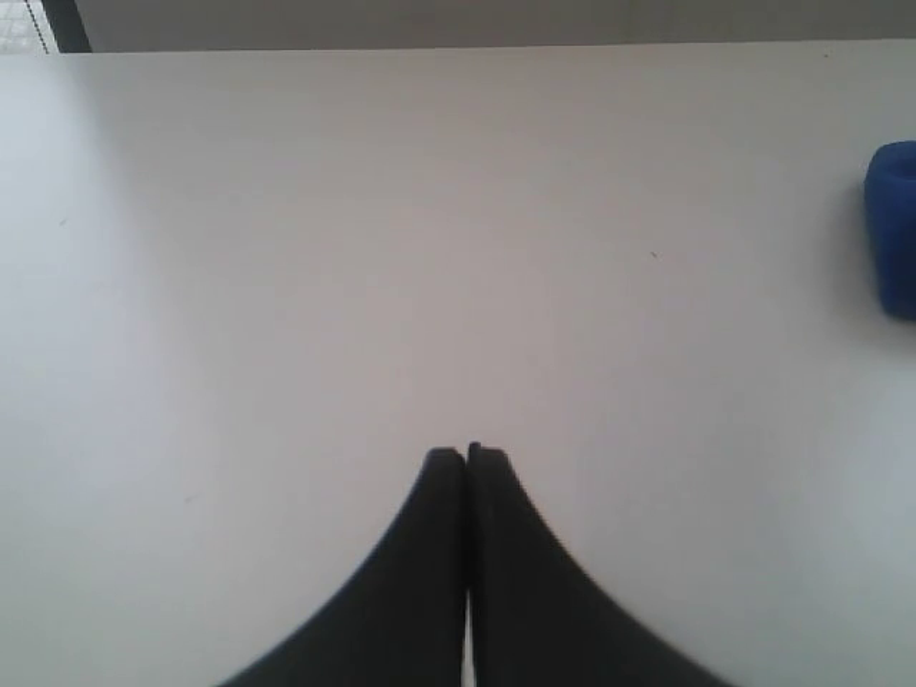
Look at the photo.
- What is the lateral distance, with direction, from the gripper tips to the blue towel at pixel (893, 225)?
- Lining my fingers up with the blue towel at pixel (893, 225) takes a sideways move of 229mm right.
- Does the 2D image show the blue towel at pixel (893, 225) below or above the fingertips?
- In the 2D image, the blue towel at pixel (893, 225) is above the fingertips.
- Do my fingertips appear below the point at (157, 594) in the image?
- No.
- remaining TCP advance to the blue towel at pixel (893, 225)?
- The gripper's remaining advance to be level with the blue towel at pixel (893, 225) is 267mm.
